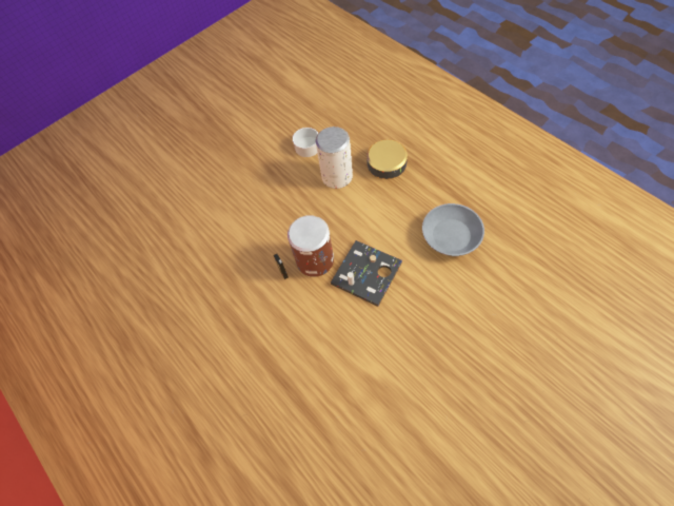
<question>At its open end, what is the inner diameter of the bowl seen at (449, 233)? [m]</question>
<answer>About 0.110 meters</answer>
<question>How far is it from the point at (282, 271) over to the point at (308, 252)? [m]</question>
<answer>About 0.089 meters</answer>
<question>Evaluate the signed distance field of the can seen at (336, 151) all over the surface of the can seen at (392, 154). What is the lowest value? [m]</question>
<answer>About 0.035 meters</answer>
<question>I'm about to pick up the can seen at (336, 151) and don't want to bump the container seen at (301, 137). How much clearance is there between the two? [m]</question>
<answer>About 0.048 meters</answer>
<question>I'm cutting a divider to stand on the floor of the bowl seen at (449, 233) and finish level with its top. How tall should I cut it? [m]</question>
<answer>About 0.023 meters</answer>
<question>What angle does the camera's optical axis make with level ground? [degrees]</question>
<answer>About 61 deg</answer>
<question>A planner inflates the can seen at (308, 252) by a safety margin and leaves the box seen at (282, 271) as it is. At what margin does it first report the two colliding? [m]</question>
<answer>About 0.024 meters</answer>
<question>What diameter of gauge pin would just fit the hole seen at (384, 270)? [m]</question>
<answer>About 0.026 meters</answer>
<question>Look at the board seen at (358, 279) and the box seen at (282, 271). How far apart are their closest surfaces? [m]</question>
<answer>About 0.083 meters</answer>
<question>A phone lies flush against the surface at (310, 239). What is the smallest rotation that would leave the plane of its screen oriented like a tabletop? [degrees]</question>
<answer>About 0 deg</answer>
